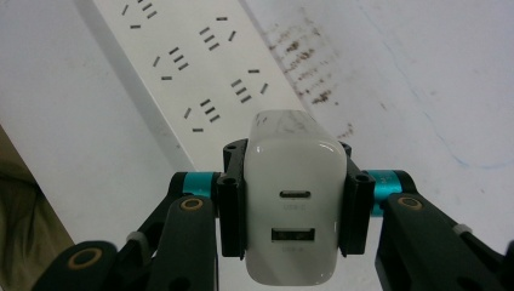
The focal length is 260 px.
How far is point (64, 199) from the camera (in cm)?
21.8
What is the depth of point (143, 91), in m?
0.21
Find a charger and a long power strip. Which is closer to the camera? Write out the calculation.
Charger: at (295, 157), depth: about 7.6 cm
Long power strip: at (189, 40), depth: about 17.9 cm
Depths: 7.6 < 17.9
Answer: charger
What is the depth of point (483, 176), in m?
0.20
